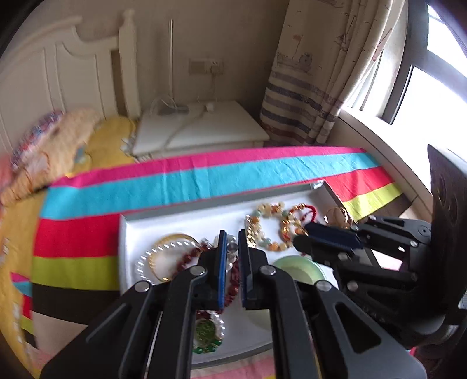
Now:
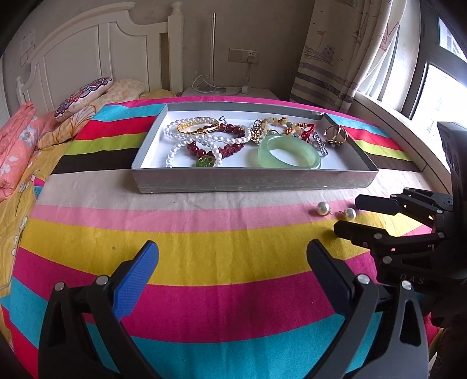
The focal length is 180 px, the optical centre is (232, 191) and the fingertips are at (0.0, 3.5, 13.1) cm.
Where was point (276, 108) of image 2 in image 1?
[267, 192]
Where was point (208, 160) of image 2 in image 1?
[207, 325]
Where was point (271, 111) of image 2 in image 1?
[261, 197]
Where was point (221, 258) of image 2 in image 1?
out of view
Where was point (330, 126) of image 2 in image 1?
[334, 209]
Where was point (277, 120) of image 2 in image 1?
[270, 208]
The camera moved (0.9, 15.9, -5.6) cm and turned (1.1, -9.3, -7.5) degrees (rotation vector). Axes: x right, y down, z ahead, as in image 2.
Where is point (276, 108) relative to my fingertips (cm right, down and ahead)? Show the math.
In image 1: (267, 192)
Lens distortion: too large to triangulate
Depth ~ 28.2 cm
Right of the camera ~ 7.6 cm
Down from the camera ~ -14.5 cm
From the fingertips = (right, down, depth) - fingertips = (7.6, -14.5, 28.2) - (0.0, 3.5, 13.1) = (7.6, -18.0, 15.1) cm
Between the fingers? no
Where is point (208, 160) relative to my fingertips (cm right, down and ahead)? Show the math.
In image 1: (207, 325)
Lens distortion: too large to triangulate
Depth ~ 19.1 cm
Right of the camera = (x - centre x) * depth / focal length = (208 - 232) * 19.1 / 180 = -2.5 cm
Down from the camera = (y - centre y) * depth / focal length = (160 - 191) * 19.1 / 180 = -3.3 cm
From the fingertips = (right, down, depth) - fingertips = (-2.5, -3.3, 19.1) - (0.0, 3.5, 13.1) = (-2.5, -6.8, 6.0) cm
Between the fingers? no
